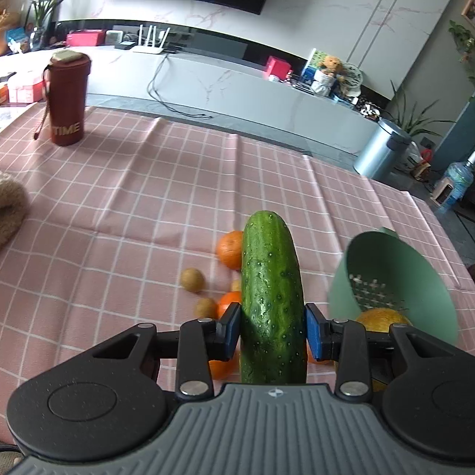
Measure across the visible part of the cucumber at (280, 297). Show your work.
Actual size ~ 3.3 cm
Edges: (242, 297), (303, 298)
Apparent size = sqrt((303 - 242)**2 + (298 - 297)**2) = 61 px
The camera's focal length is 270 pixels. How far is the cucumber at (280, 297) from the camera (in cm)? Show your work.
Distance = focal length * actual size / apparent size = 270 * 3.3 / 61 = 14.6 cm
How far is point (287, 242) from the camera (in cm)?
16.4
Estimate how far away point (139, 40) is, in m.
1.212
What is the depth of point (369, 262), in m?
0.383
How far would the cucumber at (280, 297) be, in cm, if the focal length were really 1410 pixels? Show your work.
Distance = focal length * actual size / apparent size = 1410 * 3.3 / 61 = 76.3 cm
